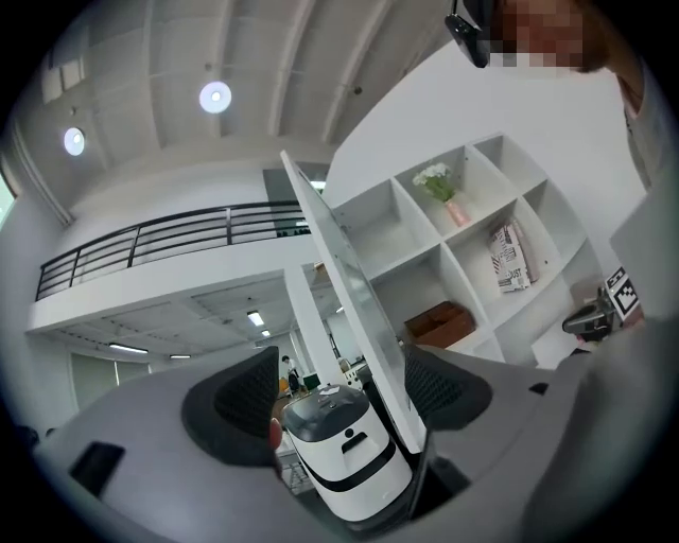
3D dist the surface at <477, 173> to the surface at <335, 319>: 6.08 m
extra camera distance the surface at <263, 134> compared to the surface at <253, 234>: 1.13 m
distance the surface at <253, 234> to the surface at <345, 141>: 1.84 m
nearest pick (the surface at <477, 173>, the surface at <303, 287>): the surface at <477, 173>
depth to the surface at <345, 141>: 1.88 m
